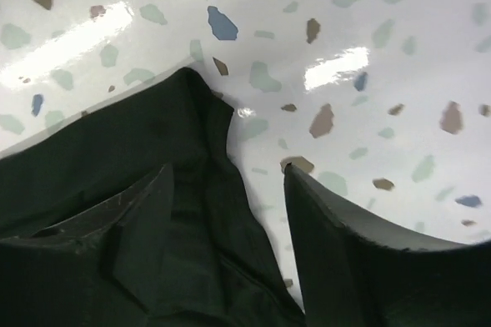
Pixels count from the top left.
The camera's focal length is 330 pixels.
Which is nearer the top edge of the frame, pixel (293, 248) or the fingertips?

The fingertips

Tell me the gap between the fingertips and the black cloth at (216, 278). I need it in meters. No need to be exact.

About 0.13 m

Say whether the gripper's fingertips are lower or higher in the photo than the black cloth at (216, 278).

Higher

